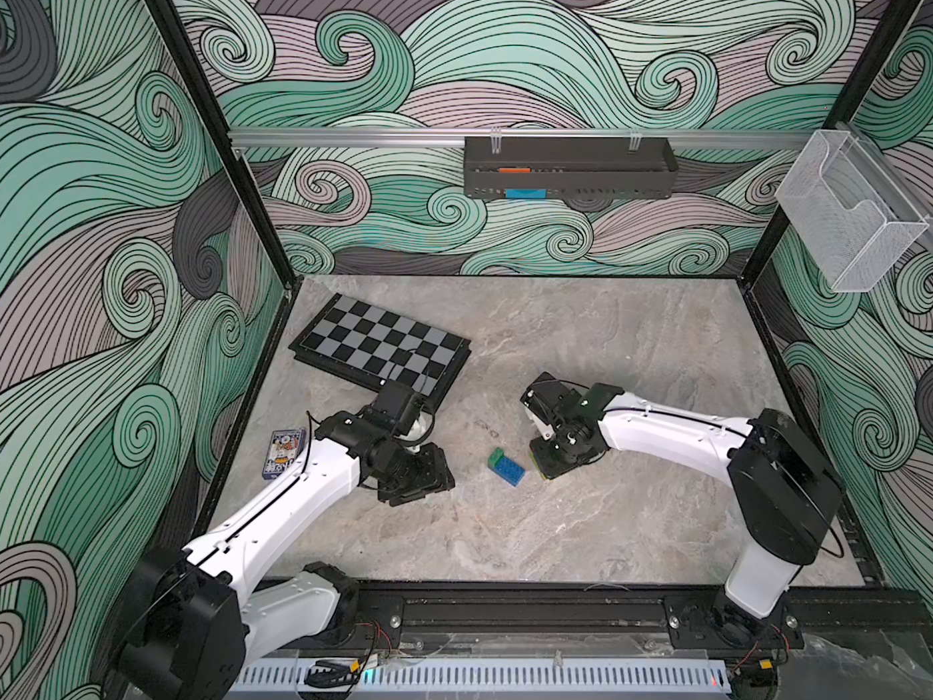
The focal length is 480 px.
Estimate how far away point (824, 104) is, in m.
0.940
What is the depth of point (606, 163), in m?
0.963
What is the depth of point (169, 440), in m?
0.830
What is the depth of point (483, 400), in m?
1.013
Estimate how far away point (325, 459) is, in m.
0.542
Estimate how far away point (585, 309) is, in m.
1.175
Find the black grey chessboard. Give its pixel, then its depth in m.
(392, 355), 1.033 m
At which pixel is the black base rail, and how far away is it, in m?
(404, 619), 0.752 m
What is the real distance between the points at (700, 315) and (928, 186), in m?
0.485
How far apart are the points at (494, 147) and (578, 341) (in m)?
0.463
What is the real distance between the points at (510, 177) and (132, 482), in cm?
79.4
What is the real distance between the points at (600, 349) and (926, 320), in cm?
56.1
